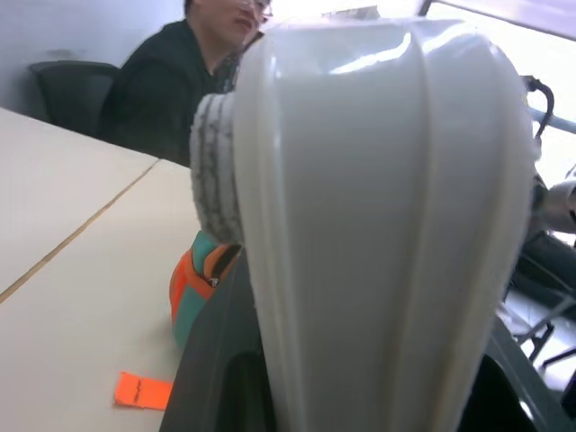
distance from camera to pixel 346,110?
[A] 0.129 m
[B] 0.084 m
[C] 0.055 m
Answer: C
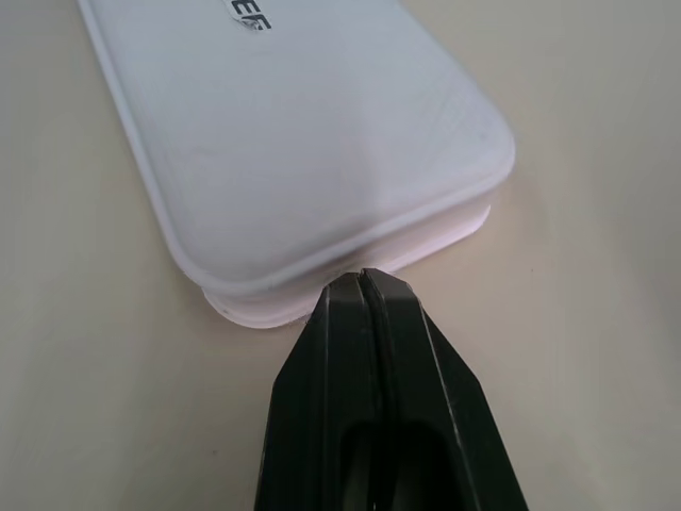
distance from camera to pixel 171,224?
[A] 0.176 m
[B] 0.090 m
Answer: B
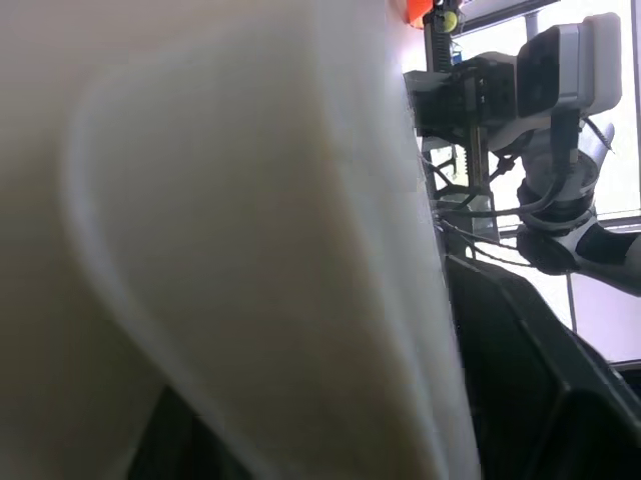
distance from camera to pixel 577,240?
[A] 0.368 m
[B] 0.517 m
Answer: A
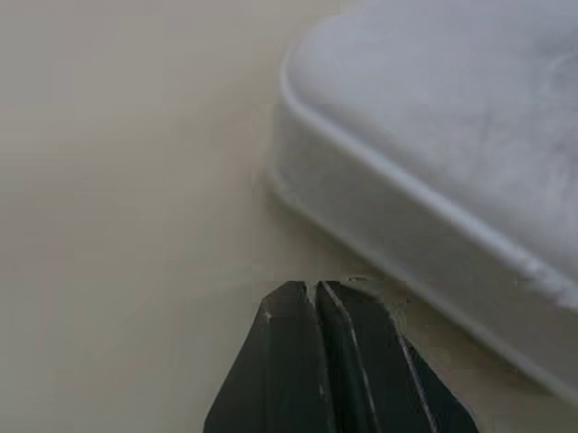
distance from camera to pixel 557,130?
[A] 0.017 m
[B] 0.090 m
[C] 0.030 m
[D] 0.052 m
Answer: B
